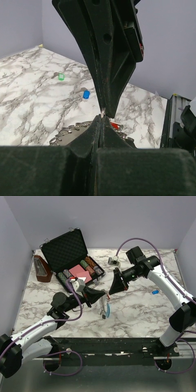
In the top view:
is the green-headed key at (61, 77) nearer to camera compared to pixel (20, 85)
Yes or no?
no
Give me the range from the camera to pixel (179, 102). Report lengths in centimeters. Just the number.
71.2
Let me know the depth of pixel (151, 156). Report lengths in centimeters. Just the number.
3.2
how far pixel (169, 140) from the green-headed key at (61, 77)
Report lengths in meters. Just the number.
0.482
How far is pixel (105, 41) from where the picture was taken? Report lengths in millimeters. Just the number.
153
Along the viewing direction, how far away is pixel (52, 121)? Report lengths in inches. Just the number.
19.2
